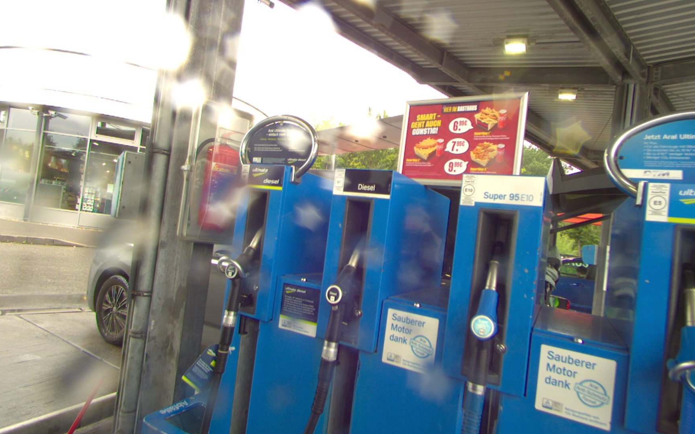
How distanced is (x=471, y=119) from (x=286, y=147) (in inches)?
25.5

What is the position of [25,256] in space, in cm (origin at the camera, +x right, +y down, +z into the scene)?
(-637, 75, 760)

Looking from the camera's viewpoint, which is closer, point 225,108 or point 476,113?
point 476,113

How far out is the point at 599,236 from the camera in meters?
1.27

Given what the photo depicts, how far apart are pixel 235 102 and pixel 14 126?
746 inches

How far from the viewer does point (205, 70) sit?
1994 mm

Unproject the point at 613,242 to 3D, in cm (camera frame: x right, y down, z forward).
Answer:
(88, 8, 133)

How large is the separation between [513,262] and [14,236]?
35.9 feet

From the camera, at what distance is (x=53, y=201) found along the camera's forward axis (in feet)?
43.1

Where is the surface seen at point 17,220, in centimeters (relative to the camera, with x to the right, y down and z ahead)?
(-1084, 10, 1263)

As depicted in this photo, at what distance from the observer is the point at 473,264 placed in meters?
2.26

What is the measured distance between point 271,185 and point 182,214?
0.83 m

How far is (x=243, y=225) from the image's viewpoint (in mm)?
1913

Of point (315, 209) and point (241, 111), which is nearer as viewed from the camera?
point (315, 209)

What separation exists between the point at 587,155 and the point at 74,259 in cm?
1568

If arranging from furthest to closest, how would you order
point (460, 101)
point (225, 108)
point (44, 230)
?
point (44, 230) > point (225, 108) > point (460, 101)

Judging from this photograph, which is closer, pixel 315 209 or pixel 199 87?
pixel 315 209

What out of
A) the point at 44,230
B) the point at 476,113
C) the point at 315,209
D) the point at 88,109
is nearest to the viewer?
the point at 476,113

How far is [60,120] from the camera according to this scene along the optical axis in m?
14.4

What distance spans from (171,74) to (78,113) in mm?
13703

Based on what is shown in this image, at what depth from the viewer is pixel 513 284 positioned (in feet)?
7.24

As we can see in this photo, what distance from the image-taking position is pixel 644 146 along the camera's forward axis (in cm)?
732

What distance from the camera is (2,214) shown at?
12.8m
